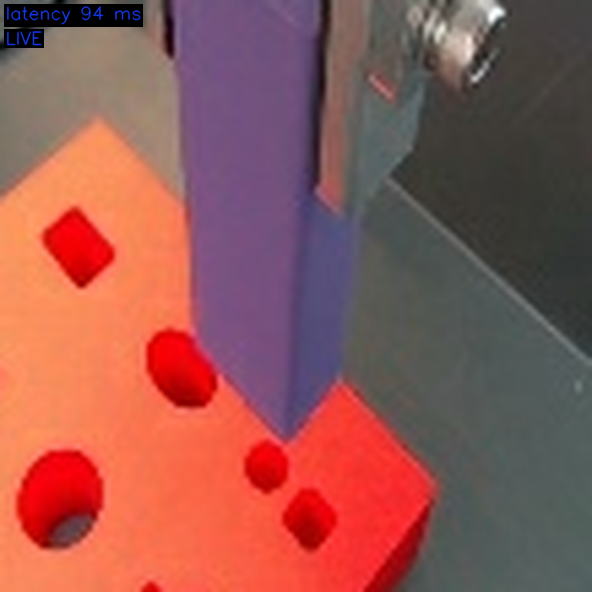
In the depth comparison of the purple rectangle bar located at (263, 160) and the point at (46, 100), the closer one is the purple rectangle bar located at (263, 160).
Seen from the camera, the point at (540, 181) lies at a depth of 17.1 inches.
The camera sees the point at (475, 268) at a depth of 18.5 inches.
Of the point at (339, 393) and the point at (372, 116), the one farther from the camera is the point at (339, 393).
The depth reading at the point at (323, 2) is 4.7 inches.
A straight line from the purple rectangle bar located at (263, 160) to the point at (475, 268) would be 13.5 inches long.
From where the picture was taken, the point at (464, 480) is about 16.3 inches away.
